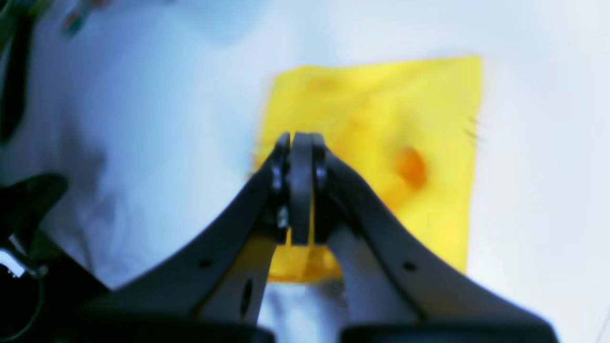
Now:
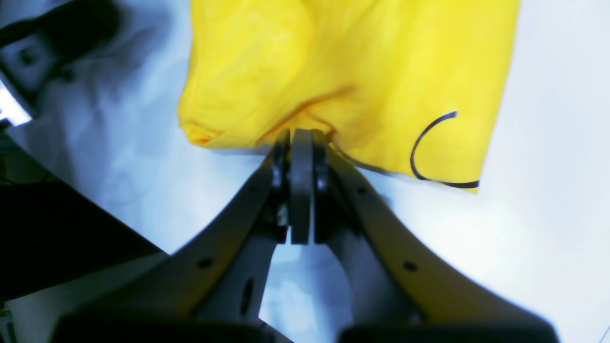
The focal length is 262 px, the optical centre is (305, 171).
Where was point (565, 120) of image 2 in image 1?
[522, 274]
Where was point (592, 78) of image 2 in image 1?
[536, 246]
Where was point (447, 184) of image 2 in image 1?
hidden
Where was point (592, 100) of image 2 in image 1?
[538, 261]
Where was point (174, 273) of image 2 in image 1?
on the gripper
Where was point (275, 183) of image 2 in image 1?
on the gripper
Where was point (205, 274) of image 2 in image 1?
on the gripper
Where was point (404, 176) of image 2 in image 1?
hidden
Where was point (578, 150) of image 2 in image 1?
[533, 297]
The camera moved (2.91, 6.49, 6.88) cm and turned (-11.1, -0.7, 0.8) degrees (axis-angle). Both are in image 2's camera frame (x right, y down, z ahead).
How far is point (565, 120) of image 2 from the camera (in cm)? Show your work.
Same point in image 1: (522, 274)
Lens distortion: small
With the camera's turn undone = (522, 274) rotated by (11.1, 0.7, -0.8) degrees = (517, 217)
Shift in y = 217 - 120 = 97 px
Pixels from centre = 217 - 171 = 46 px
Depth = (focal length · move down - pixels from centre · move ahead) / shift = (262 · 6.49 - 46 · 6.88) / 97 = (1700.38 - 316.48) / 97 = 1383.9 / 97 = 14.3 cm
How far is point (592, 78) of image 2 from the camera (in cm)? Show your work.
Same point in image 1: (536, 246)
Lens distortion: too large to triangulate
Estimated depth ≈ 13.4 cm
